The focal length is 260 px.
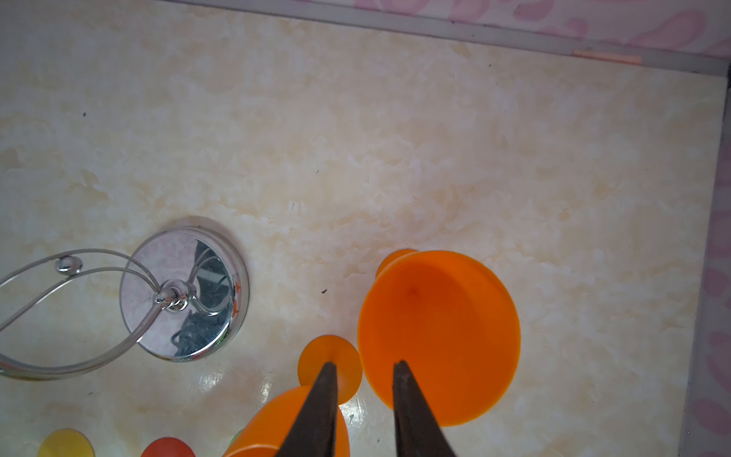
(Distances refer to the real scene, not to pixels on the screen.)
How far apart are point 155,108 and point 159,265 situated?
18.6 centimetres

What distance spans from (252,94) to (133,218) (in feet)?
0.676

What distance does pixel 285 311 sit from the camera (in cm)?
30.3

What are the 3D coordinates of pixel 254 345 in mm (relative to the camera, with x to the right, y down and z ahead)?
(-132, 130, 303)

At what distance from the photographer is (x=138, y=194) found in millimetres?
317

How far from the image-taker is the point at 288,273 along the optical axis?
30.5 centimetres

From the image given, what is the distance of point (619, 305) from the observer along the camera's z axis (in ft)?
0.943

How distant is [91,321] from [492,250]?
492 millimetres

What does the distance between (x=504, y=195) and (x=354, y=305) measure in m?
0.211

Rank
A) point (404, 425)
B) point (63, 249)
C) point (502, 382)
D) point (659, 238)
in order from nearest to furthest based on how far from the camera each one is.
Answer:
point (404, 425)
point (502, 382)
point (659, 238)
point (63, 249)

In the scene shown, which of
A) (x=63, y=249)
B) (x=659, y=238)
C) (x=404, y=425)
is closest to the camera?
(x=404, y=425)

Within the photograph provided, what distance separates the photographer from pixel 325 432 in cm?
6.6

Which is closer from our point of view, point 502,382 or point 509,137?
point 502,382

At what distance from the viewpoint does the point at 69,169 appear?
323 mm

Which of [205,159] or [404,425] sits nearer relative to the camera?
[404,425]

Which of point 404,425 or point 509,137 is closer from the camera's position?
point 404,425

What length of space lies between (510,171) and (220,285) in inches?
13.89

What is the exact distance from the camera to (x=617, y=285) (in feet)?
0.946

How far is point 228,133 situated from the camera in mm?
316

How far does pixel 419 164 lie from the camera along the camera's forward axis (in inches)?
11.97

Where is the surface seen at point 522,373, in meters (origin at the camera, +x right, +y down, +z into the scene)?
(0.176, 0.152, 0.288)

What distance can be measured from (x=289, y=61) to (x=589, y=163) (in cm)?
37.0

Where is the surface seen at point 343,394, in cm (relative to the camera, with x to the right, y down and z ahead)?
(-2.5, 17.9, 29.4)
